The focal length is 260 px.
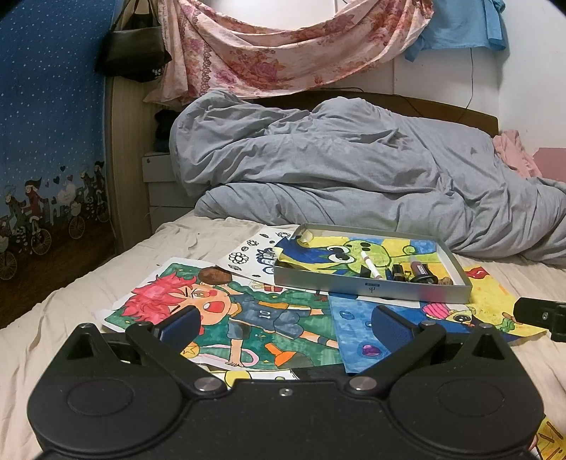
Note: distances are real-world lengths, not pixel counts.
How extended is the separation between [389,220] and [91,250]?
3.593 ft

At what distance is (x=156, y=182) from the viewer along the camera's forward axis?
117.6cm

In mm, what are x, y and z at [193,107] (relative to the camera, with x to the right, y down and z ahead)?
(-342, -496, 832)

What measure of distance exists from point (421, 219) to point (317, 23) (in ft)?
3.46

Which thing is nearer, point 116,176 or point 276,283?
point 276,283

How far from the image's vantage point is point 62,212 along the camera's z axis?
0.69 metres

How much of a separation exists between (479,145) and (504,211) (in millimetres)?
426

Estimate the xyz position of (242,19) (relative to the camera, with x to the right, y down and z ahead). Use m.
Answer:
(-0.286, -1.431, 1.214)

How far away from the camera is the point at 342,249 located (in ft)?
1.93

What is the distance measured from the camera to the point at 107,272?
449mm

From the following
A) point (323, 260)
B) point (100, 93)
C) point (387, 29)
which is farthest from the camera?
point (387, 29)

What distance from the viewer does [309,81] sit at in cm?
112.8

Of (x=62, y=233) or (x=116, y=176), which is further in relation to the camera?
(x=116, y=176)

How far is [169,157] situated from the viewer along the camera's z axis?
1.09 meters

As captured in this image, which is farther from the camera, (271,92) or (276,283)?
(271,92)

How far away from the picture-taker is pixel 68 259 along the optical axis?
2.427 ft

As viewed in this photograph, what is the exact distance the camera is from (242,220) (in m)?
0.76

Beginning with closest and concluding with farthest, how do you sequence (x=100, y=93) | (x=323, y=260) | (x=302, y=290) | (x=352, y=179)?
(x=302, y=290)
(x=323, y=260)
(x=352, y=179)
(x=100, y=93)

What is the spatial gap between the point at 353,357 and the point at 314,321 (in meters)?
0.09

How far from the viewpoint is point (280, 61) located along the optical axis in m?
1.05

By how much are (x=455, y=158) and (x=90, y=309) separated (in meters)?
1.00

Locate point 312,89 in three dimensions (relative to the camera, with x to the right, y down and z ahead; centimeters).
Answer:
(12.5, -76.9, 115.4)

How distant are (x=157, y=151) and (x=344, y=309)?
1.19 metres
